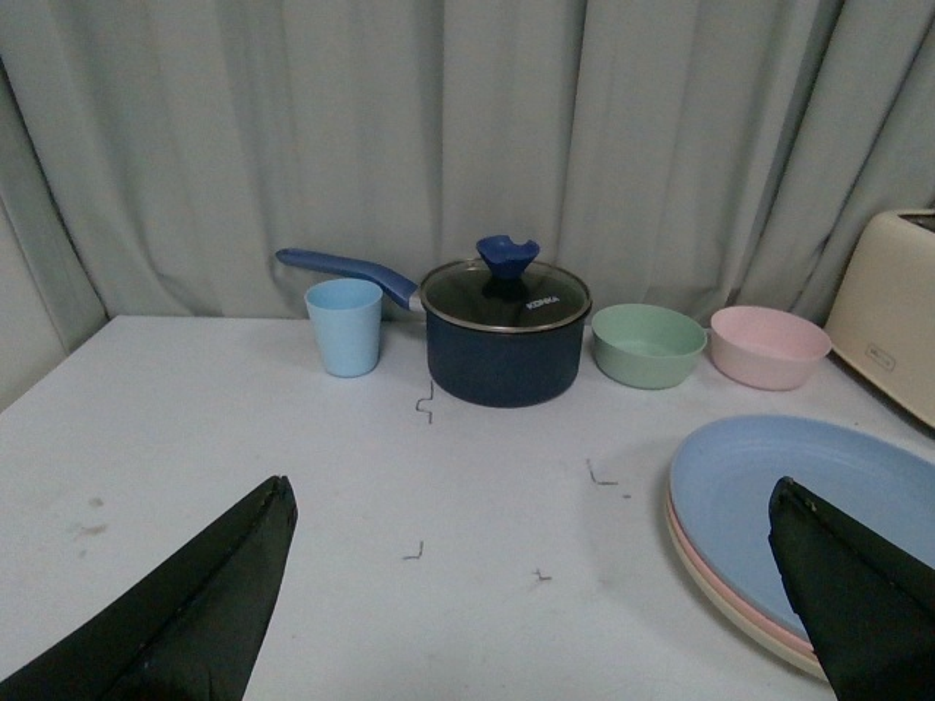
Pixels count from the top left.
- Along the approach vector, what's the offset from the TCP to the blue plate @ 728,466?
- Looks like 28.6 cm.
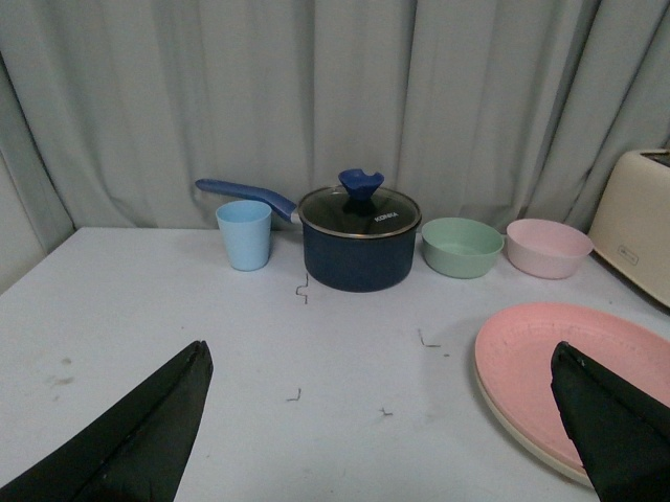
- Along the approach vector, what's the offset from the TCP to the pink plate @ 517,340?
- Looks like 27.8 cm.
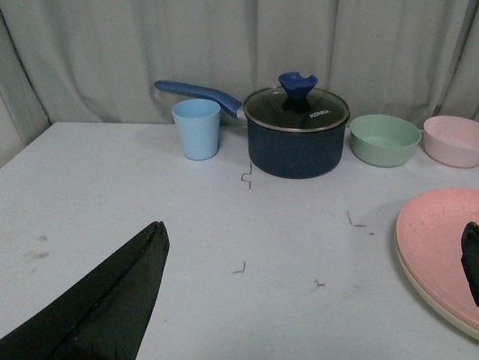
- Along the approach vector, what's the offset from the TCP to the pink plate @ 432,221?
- Looks like 27.8 cm.
